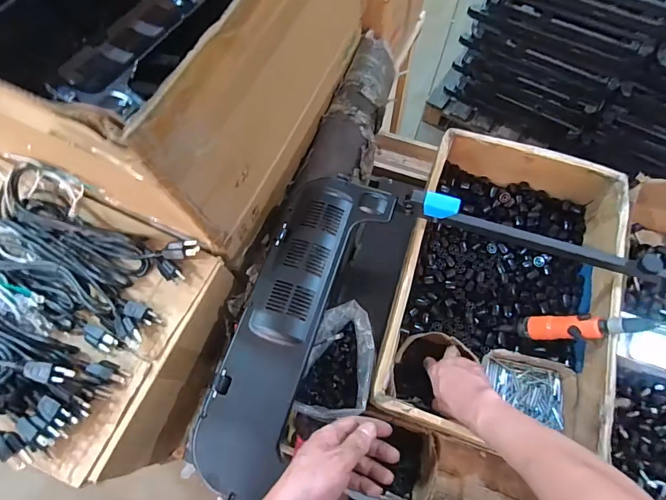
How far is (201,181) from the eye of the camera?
498 mm

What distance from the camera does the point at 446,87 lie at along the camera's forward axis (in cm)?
169.7

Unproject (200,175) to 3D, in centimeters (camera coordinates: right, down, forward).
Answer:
(-15.9, -9.0, 49.1)

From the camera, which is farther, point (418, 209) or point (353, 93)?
point (353, 93)

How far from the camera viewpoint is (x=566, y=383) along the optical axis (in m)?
0.707

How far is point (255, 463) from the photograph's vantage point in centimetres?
53.9

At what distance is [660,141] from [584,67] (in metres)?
0.442

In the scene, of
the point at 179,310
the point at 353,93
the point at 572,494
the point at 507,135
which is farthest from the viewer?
the point at 507,135

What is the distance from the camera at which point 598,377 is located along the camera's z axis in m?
0.624

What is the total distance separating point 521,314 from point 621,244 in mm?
210

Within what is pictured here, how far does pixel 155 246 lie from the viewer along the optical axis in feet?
2.071

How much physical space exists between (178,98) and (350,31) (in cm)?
47.2

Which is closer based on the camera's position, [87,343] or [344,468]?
[344,468]

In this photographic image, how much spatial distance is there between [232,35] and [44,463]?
0.576 meters

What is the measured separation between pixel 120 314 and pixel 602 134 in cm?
173.7

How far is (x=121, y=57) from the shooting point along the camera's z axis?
2.020ft

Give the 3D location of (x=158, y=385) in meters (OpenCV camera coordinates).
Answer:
(-0.246, 0.191, 0.584)

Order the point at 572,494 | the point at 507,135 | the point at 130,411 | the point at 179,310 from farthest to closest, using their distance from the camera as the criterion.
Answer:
the point at 507,135 → the point at 179,310 → the point at 130,411 → the point at 572,494

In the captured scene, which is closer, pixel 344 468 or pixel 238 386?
pixel 344 468

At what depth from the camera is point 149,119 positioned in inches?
15.11

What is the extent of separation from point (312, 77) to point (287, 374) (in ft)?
1.566

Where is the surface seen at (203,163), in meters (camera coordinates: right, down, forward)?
(-0.154, -0.104, 0.485)

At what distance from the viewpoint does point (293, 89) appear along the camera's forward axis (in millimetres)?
629
